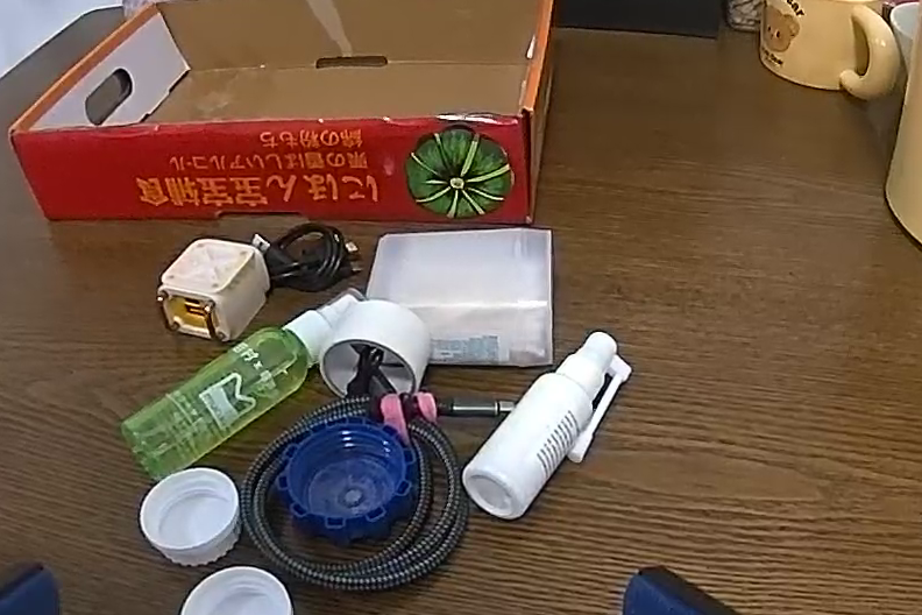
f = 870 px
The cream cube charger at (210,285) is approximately 0.057 meters in width.
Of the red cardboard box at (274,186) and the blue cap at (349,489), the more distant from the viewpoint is the red cardboard box.
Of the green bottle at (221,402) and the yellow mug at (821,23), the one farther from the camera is the yellow mug.
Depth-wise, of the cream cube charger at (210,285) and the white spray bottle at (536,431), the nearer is the white spray bottle.
